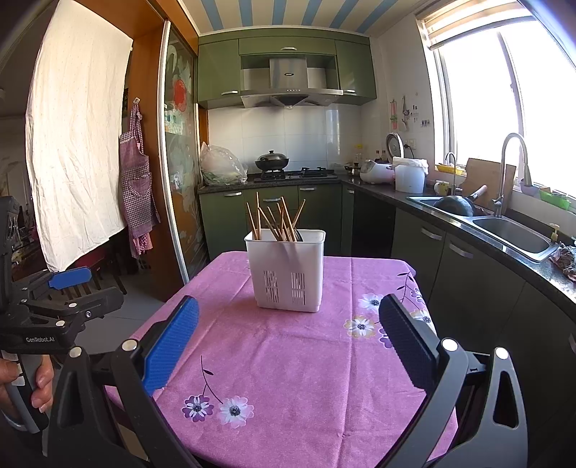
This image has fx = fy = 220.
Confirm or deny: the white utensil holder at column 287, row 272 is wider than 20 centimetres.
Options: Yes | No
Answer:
No
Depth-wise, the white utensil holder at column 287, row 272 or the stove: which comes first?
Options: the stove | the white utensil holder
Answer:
the white utensil holder
